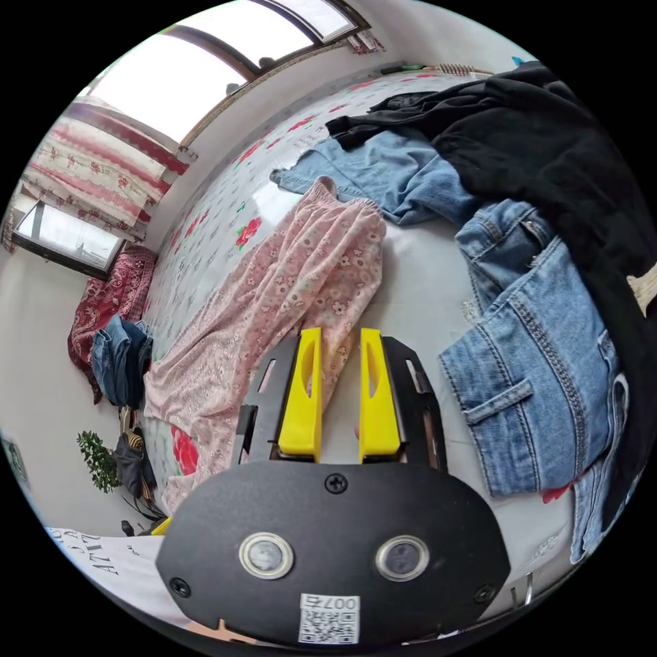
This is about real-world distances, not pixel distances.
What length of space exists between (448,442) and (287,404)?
0.129 metres

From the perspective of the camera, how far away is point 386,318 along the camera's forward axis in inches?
6.56

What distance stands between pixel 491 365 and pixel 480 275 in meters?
0.068

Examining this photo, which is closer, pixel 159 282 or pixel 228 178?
pixel 228 178

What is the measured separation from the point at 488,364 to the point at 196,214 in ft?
3.995

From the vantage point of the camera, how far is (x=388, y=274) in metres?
0.175

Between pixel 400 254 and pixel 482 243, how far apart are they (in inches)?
3.21

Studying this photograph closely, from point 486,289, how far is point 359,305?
105 millimetres

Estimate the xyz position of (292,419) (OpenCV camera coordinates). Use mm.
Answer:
(-13, 33, 70)

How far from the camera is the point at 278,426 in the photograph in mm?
67

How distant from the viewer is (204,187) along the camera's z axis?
920 mm

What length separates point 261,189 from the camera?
1.284 ft

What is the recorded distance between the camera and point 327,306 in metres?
0.172

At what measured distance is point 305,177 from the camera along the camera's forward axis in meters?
0.298

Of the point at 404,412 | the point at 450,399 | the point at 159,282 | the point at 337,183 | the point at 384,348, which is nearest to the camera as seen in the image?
the point at 404,412

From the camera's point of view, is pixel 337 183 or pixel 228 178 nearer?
pixel 337 183

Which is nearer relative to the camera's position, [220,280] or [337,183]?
[337,183]

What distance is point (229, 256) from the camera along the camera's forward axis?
1.163 feet

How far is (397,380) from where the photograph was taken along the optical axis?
8.1cm

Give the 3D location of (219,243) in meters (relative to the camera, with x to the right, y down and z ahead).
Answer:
(-0.274, -0.231, 0.415)

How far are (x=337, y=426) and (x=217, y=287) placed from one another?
346mm

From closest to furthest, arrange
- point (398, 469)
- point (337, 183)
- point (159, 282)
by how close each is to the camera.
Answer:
point (398, 469) < point (337, 183) < point (159, 282)

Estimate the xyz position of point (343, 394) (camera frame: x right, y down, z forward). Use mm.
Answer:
(15, 54, 168)
